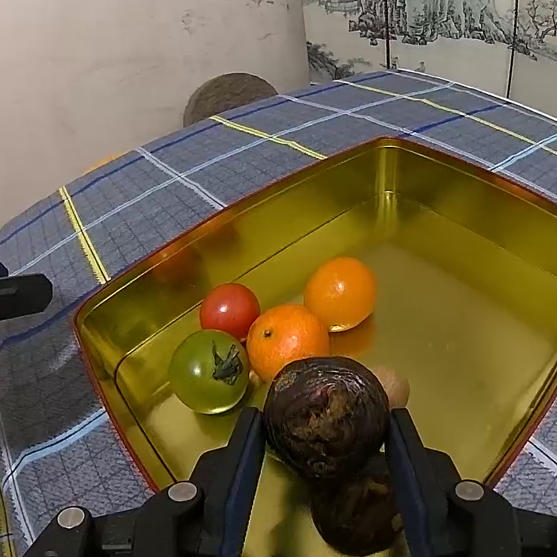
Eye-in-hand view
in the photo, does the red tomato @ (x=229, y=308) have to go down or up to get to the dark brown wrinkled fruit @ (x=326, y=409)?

Down

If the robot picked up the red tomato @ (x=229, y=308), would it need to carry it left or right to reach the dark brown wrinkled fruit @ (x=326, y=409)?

Right

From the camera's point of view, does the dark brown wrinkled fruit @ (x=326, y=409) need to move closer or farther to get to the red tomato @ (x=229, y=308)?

Farther

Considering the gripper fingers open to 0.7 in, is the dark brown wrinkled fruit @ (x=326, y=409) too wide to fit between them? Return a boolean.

True

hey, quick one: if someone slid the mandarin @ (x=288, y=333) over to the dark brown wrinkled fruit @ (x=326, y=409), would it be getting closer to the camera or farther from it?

Closer

